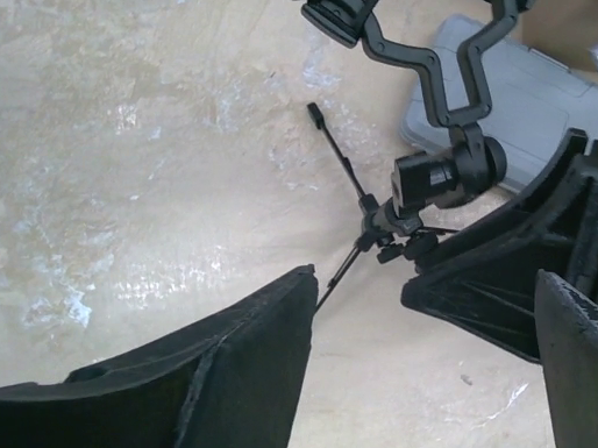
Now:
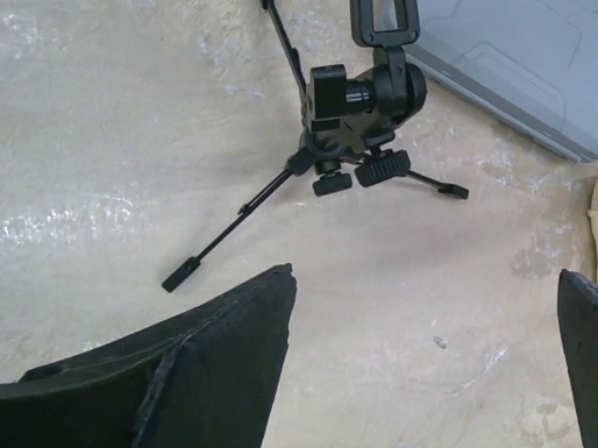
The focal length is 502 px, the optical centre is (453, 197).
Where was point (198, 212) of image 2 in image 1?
[271, 280]
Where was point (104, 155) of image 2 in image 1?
[205, 242]
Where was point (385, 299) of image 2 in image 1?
[418, 344]
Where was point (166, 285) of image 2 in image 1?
hidden
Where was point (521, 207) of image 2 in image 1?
hidden
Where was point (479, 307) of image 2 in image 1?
[500, 349]
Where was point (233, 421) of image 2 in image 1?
on the gripper
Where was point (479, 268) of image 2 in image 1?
hidden
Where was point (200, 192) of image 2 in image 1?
[273, 265]
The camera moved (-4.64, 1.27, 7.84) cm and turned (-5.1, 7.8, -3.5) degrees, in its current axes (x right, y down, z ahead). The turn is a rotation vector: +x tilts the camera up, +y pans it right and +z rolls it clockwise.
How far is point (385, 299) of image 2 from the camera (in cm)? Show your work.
Same point in image 1: (418, 344)
Lens distortion: small
Corrected for the turn = (418, 344) rotated by (5.1, -7.8, 3.5) degrees = (342, 295)
Disparity in x = 342 − 385 = -43 px
Pixels from centre = 342 − 453 = -111 px
Depth = (focal length × move right − pixels from centre × move ahead) / disparity = (502 × (-4.64) − (-111) × 7.84) / (-43) = (-2329.28 − (-870.24)) / (-43) = -1459.04 / (-43) = 33.9 cm
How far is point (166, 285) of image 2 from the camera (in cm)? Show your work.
Same point in image 1: hidden, so can't triangulate
Depth by eye ≈ 28.7 cm
